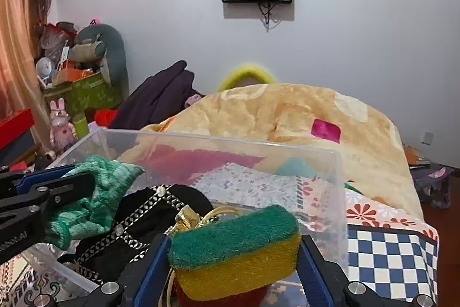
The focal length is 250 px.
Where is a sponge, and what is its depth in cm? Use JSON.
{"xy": [219, 260], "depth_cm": 10.1}
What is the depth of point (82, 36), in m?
1.356
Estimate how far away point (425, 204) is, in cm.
111.3
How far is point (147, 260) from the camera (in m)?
0.091
